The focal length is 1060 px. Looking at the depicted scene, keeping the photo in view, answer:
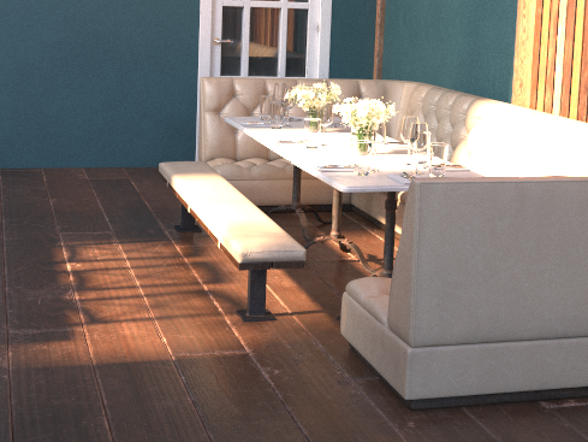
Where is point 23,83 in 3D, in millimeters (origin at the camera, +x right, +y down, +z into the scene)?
(-2153, -1091, 8419)

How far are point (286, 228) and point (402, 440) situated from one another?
3.18 metres

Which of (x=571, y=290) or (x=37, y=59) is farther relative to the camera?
(x=37, y=59)

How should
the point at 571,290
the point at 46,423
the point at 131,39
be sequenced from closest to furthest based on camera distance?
the point at 46,423 → the point at 571,290 → the point at 131,39

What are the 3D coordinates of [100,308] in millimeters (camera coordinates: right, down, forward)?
(-903, 404, 5045)

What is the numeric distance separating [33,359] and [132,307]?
0.79 m

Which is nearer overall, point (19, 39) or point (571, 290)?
point (571, 290)

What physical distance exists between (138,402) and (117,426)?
220mm

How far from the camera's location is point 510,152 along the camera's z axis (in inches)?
245

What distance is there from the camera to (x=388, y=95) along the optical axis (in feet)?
26.0

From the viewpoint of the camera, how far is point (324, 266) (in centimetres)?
594

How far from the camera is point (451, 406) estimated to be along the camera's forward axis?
403 centimetres

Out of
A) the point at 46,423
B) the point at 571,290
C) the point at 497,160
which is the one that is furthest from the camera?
the point at 497,160

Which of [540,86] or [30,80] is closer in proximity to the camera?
[540,86]

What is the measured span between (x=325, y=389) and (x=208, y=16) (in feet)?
16.9

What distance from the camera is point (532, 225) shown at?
395 centimetres

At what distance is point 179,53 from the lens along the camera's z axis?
28.5ft

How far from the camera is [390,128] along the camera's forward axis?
7894mm

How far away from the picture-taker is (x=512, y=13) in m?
6.81

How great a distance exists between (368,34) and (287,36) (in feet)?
2.34

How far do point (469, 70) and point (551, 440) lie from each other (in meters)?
4.12

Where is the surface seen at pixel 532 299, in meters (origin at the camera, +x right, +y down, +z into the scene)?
(0.89, 0.29, 4.01)

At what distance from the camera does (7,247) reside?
6.09m
